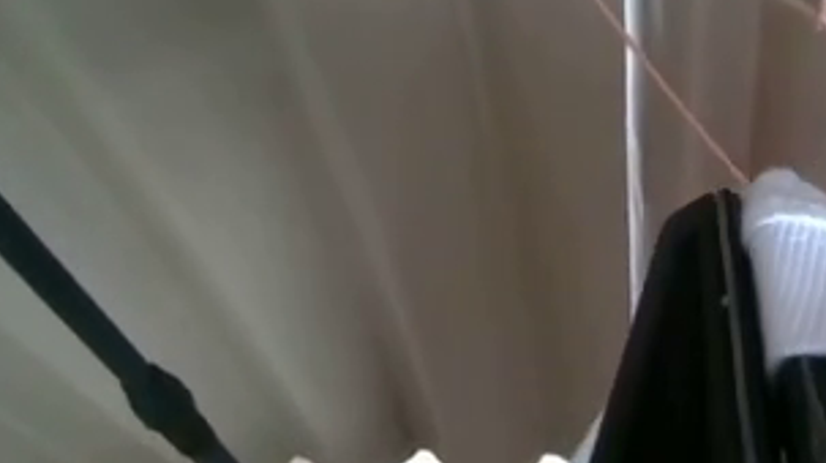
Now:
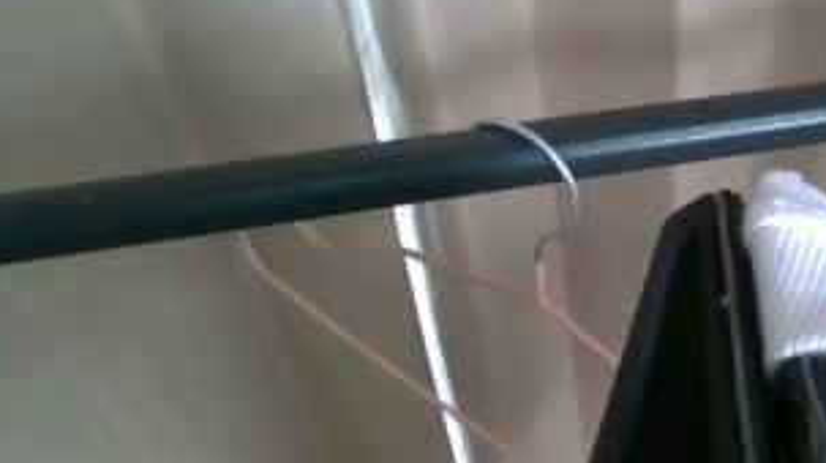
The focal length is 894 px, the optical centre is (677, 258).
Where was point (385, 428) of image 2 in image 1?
[568, 211]
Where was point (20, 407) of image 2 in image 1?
[264, 144]
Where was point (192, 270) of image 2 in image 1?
[427, 25]
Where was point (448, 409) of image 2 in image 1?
[629, 198]
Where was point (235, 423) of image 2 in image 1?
[440, 186]
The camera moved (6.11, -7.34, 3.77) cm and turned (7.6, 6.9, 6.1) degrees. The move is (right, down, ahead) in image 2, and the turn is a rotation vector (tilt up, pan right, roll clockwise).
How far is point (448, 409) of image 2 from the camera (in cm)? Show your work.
In image 1: (629, 198)
Lens distortion: small
Corrected for the turn = (629, 198) rotated by (-7.6, -6.9, -6.1) degrees = (520, 328)
Disparity in y = 328 - 409 = -81 px
Pixels from centre = 328 - 258 = 70 px
Depth = (focal length · move down - pixels from centre · move ahead) / disparity = (894 · (-7.34) - 70 · 3.77) / (-81) = (-6561.96 - 263.9) / (-81) = -6825.86 / (-81) = 84.3 cm
